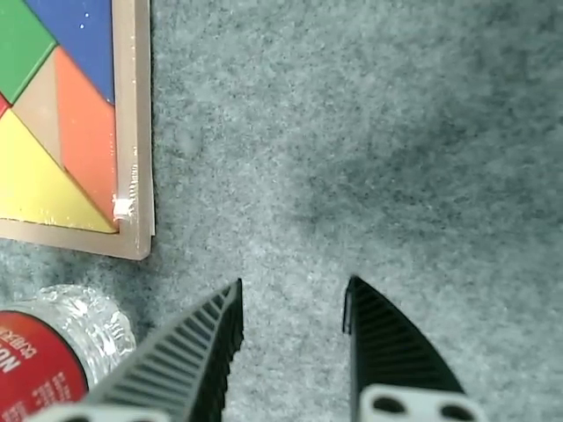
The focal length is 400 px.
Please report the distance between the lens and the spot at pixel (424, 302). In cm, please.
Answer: 14.3
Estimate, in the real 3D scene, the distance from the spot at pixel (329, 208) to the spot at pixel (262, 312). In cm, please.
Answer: 5.1
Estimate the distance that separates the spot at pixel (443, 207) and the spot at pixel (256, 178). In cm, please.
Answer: 6.6
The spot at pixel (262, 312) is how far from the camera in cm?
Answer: 16.1
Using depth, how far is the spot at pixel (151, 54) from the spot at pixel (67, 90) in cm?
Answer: 3.5
